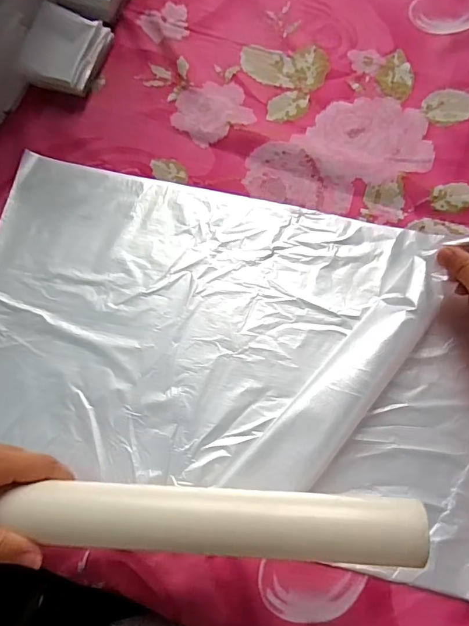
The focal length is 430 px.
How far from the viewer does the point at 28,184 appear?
447 mm

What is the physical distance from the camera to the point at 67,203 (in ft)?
1.441

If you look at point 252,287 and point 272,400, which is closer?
point 272,400

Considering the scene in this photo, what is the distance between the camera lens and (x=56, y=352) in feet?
1.255

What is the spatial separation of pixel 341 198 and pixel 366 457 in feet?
0.821

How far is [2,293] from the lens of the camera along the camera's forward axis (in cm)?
40.9

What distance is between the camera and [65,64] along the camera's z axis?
48.0 centimetres

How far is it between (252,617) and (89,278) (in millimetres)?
320

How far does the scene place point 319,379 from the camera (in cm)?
34.6

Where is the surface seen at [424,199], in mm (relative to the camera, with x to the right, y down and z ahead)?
(187, -108, 426)

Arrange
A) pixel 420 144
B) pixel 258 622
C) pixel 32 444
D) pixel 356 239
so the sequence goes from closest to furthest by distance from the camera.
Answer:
pixel 258 622
pixel 32 444
pixel 356 239
pixel 420 144

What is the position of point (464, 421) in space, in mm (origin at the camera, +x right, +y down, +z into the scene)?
(194, 92, 340)

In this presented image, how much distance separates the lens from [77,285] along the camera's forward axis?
0.409 meters

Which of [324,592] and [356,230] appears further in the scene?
[356,230]

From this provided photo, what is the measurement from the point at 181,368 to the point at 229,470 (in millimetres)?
97

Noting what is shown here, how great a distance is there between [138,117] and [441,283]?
13.73 inches

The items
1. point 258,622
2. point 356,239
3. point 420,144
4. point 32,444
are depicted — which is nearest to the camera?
point 258,622

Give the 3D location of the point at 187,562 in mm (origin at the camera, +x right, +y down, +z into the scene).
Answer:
(-37, 193, 307)

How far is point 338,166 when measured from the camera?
44.3 centimetres

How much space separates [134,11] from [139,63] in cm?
7.2

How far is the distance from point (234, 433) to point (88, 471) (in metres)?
0.122

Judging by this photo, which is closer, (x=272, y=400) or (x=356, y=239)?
(x=272, y=400)

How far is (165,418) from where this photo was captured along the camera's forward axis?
0.355 meters
